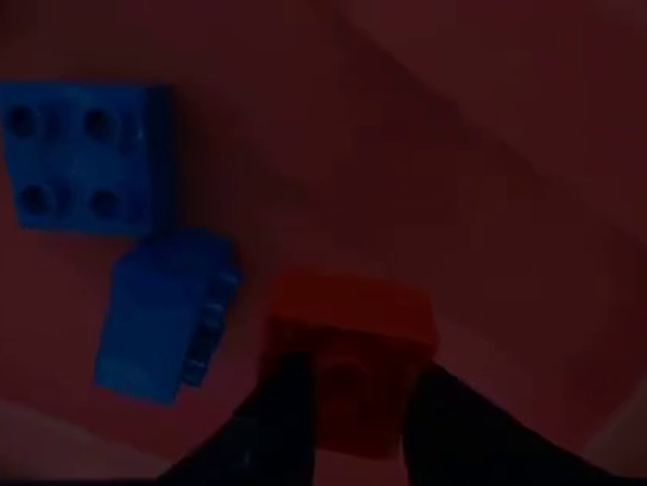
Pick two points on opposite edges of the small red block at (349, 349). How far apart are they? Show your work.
Physical size ≈ 3.6 cm
Edge pixels: (333, 450), (362, 277)
Apparent size = √((362 − 333)² + (450 − 277)²) = 175 px
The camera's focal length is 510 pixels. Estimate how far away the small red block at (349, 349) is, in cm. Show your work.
Depth = focal length × physical size / apparent size = 510 × 3.6 / 175 = 10.5 cm
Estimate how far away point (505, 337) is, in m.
0.141
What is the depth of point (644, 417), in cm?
14.8
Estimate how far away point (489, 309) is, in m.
0.138
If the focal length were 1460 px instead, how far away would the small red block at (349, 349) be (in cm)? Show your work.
Depth = focal length × physical size / apparent size = 1460 × 3.6 / 175 = 30.0 cm
